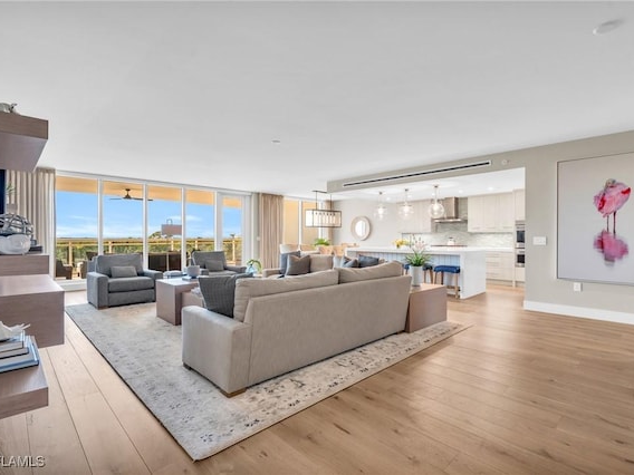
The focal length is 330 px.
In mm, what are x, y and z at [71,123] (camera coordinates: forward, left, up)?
(3932, 2844, 1329)

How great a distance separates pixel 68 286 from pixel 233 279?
6.14 metres

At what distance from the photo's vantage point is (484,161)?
216 inches

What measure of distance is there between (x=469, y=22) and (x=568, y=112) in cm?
229

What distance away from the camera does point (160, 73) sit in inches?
108

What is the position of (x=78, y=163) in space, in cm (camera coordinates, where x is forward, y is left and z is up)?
(607, 428, 133)

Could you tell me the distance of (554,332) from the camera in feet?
12.8

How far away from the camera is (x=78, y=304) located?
5.29 m

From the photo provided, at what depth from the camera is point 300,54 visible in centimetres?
245

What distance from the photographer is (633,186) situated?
13.6ft

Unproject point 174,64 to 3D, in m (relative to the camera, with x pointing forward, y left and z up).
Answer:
(2.61, 1.10, 1.35)

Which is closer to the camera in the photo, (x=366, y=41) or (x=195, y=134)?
(x=366, y=41)

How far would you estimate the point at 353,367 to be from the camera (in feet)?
9.38

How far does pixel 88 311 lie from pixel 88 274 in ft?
2.51

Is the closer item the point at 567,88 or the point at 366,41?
the point at 366,41

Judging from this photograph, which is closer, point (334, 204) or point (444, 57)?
point (444, 57)

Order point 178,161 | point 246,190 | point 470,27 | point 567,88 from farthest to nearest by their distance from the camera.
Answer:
1. point 246,190
2. point 178,161
3. point 567,88
4. point 470,27

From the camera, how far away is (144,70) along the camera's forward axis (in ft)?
8.87

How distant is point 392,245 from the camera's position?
10.5 meters

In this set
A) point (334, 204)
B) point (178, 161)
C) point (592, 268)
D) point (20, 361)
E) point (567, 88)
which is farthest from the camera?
point (334, 204)

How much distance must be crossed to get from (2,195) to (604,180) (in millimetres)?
6090

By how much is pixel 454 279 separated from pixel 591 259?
2143 mm

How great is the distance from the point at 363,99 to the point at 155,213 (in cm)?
640
